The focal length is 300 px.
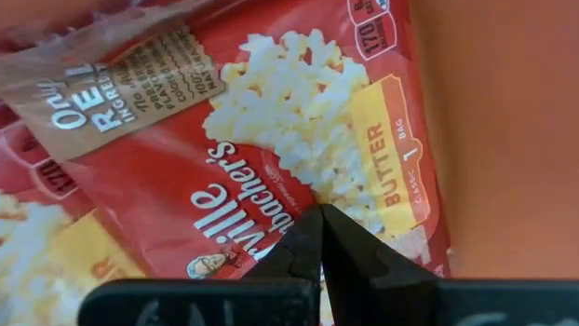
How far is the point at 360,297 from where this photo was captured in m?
0.063

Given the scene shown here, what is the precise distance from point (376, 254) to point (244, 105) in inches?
2.11

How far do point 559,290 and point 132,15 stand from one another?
0.330ft

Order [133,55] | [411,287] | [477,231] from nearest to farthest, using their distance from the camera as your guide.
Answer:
[411,287], [133,55], [477,231]

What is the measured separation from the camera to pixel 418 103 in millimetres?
107

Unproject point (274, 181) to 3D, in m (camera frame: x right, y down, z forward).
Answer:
(-0.005, 0.006, 0.100)

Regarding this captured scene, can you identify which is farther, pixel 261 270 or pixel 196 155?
pixel 196 155

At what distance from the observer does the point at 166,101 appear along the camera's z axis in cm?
8.2

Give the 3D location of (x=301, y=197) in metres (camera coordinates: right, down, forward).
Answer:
(0.004, 0.012, 0.105)

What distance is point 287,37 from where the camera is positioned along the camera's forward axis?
0.284 ft

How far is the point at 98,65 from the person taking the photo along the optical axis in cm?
8.0

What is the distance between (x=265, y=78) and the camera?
88mm

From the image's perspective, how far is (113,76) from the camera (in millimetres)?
79

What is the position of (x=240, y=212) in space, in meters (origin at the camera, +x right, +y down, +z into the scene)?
(-0.016, 0.016, 0.099)

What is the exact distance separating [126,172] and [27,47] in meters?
0.039

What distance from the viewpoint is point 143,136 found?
8.5 centimetres

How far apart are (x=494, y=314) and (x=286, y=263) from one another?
0.038 meters

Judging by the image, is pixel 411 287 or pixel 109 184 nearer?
pixel 411 287

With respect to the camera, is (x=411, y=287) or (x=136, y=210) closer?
(x=411, y=287)

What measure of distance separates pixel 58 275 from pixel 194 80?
0.071 m

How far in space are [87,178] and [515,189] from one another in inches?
5.79

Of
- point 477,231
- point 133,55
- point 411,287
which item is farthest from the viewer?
point 477,231

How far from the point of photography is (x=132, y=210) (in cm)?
9.0
